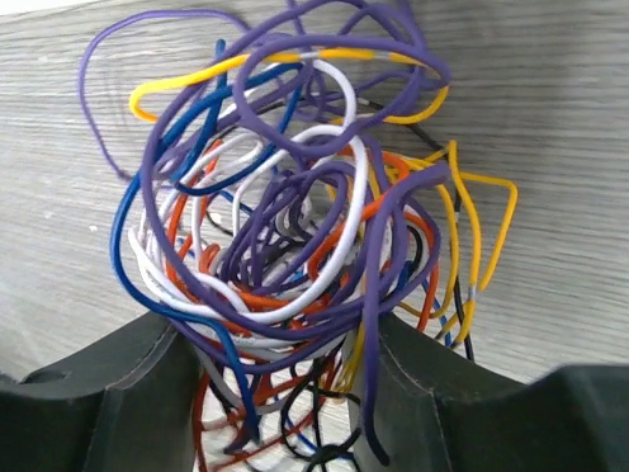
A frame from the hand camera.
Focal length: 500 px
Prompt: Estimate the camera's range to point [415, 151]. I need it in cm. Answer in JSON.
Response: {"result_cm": 13.7}

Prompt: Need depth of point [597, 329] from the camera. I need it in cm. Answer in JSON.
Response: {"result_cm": 13.6}

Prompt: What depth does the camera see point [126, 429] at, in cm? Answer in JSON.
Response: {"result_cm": 7.1}

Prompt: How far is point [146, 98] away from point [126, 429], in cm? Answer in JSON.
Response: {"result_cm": 13.3}

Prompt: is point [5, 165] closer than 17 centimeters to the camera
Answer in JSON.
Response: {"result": false}

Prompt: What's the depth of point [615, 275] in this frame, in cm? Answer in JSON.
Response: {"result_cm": 12.8}

